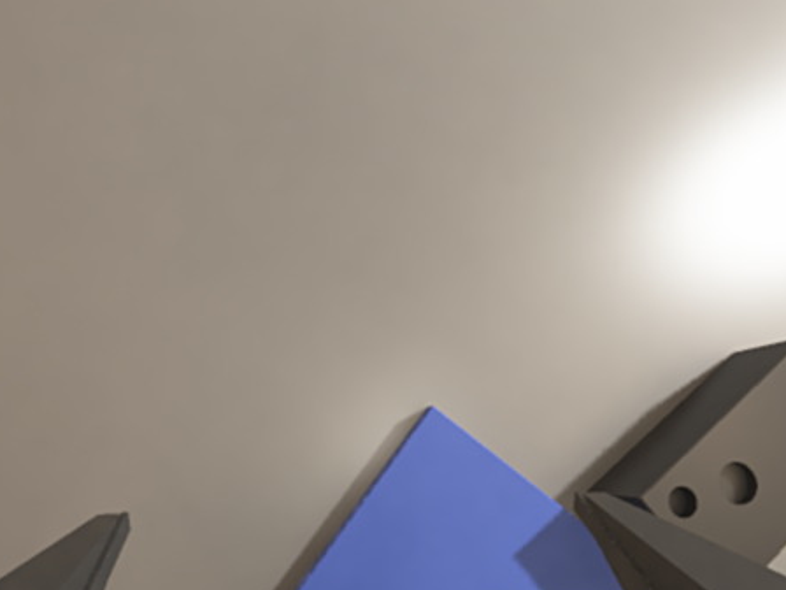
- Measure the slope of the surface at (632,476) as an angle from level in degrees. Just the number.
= 90
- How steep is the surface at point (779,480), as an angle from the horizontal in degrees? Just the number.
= 0
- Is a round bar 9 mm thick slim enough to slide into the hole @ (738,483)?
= Yes
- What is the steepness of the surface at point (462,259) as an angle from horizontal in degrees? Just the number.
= 0
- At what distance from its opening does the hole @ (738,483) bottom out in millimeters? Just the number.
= 4
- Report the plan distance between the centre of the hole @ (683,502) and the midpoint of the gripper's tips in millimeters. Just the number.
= 117
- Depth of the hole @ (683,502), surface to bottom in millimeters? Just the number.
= 6
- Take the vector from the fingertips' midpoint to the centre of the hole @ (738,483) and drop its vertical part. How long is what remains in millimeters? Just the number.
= 137
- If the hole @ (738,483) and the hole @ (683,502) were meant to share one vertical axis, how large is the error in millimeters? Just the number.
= 21
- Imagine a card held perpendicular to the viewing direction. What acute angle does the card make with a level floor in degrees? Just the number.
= 19
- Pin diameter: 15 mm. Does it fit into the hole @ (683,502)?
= No
